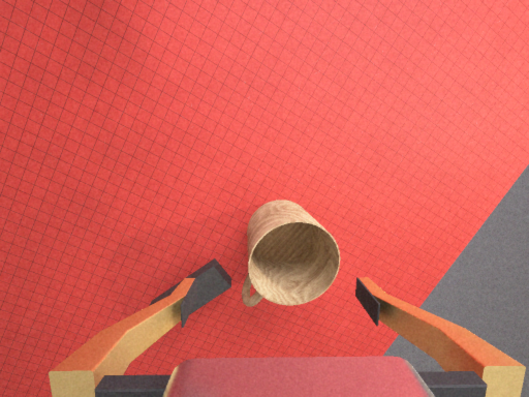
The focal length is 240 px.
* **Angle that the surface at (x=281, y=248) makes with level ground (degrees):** 0
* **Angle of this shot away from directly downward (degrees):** 16
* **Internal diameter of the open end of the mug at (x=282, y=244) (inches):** 4
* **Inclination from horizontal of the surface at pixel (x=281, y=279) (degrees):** 88
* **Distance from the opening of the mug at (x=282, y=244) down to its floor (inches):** 3
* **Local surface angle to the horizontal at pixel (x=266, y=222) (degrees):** 88
